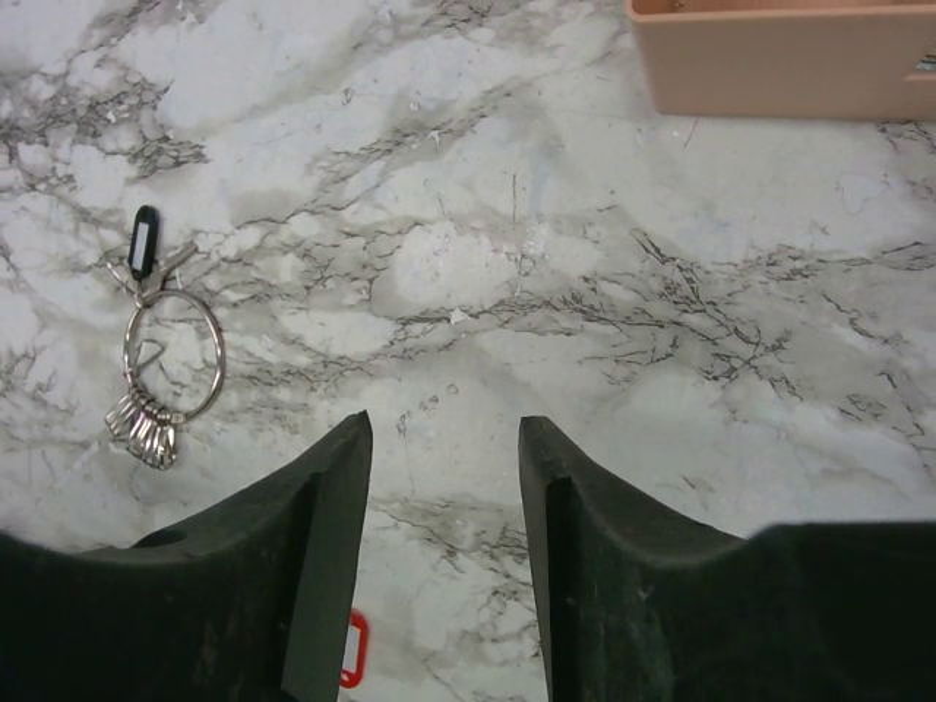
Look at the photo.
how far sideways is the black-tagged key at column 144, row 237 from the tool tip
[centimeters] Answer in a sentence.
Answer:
The sideways correction needed to align the end effector with the black-tagged key at column 144, row 237 is 19.9 centimeters left.
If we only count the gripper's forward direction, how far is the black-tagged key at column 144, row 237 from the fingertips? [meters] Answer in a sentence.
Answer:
Along the gripper's pointing direction, the black-tagged key at column 144, row 237 lies ahead of the fingertips by 0.212 meters.
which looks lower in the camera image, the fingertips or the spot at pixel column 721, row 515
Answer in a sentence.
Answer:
The spot at pixel column 721, row 515 is lower in the camera image.
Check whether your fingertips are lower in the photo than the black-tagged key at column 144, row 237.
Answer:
Yes.
